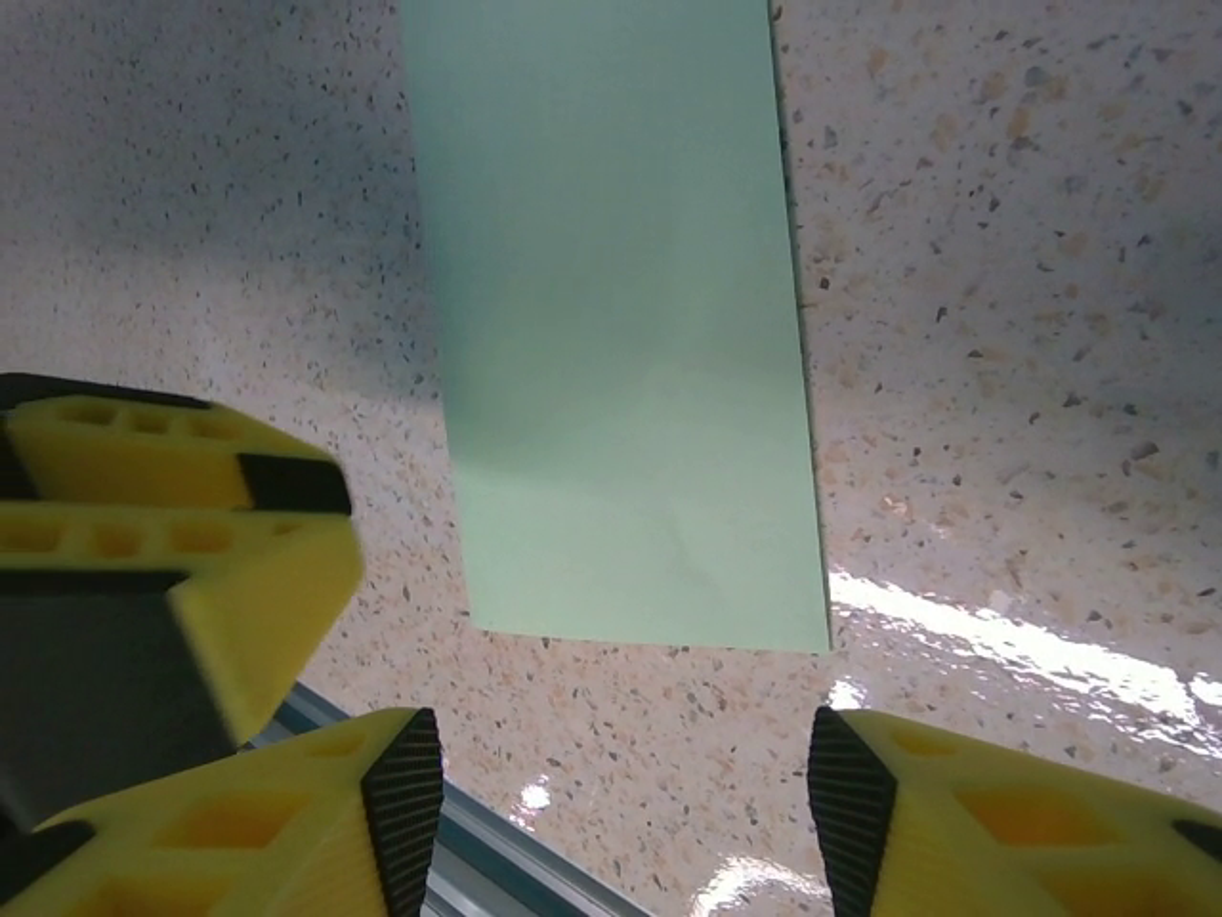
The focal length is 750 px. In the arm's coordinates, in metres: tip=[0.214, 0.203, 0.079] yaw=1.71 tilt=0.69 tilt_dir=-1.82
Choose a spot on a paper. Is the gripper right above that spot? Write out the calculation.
Paper: pixel (600, 142)
Spot straight below the gripper: (845, 575)
Offset right in the picture ≈ -0.059 m
Offset up in the picture ≈ 0.089 m
Picture right, in the arm's axes = (cos(yaw), sin(yaw)) = (cos(1.71), sin(1.71)) = (-0.139, 0.990)
Picture up, in the arm's axes = (-sin(yaw), cos(yaw)) = (-0.990, -0.139)
Move = offset right × picture right + offset up × picture up = -0.059 × (-0.139, 0.990) + 0.089 × (-0.990, -0.139) = (-0.080, -0.071) m
Target = tip + move = (0.214, 0.203) + (-0.080, -0.071) = (0.134, 0.132) m
Length of the move = √((-0.080)² + (-0.071)²) = 0.107 m
Lined up (within 0.02 m)? 0.107 ≥ 0.02, so no
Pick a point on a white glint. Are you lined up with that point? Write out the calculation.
White glint: pixel (739, 877)
Spot straight below the gripper: (845, 575)
Offset right in the picture ≈ -0.022 m
Offset up in the picture ≈ -0.084 m
Picture right, in the arm's axes = (cos(yaw), sin(yaw)) = (cos(1.71), sin(1.71)) = (-0.139, 0.990)
Picture up, in the arm's axes = (-sin(yaw), cos(yaw)) = (-0.990, -0.139)
Move = offset right × picture right + offset up × picture up = -0.022 × (-0.139, 0.990) + (-0.084) × (-0.990, -0.139) = (0.086, -0.010) m
Target = tip + move = (0.214, 0.203) + (0.086, -0.010) = (0.300, 0.193) m
Length of the move = √(0.086² + (-0.010)²) = 0.087 m
Lined up (within 0.02 m)? 0.087 ≥ 0.02, so no
